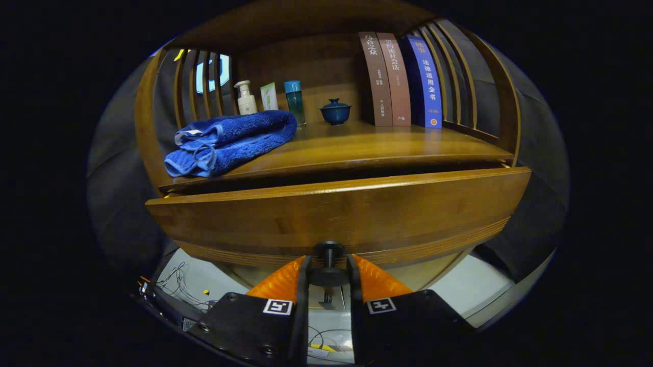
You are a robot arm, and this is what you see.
Question: Point to a pump bottle.
Answer: 246,98

Question: Where in the image can you see the pale tube?
Answer: 269,96

Question: In this image, is the surface at 330,190 over 9 inches away from the camera? True or false?
Answer: False.

Question: Is there a teal bottle in view? True or false?
Answer: True.

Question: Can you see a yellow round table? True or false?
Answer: False.

Question: Say how far the surface at 423,186 is from the folded blue towel at 229,143. (in inches) Just the number.
Answer: 7.9

